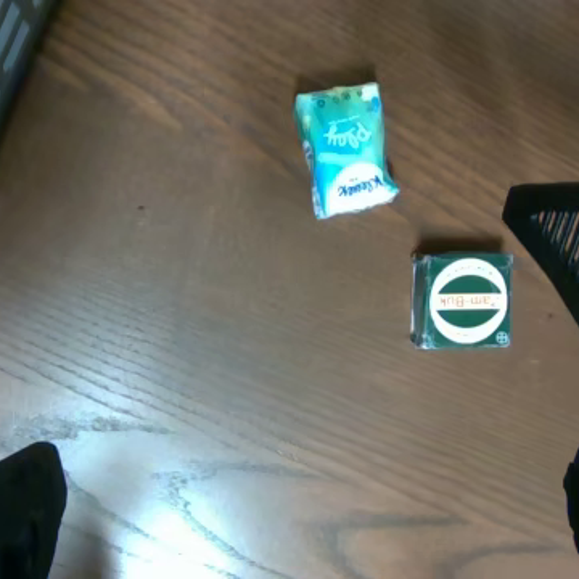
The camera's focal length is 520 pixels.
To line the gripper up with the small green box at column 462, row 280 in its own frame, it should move 4 in to the right and 3 in down.
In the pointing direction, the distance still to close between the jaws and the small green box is 9 in.
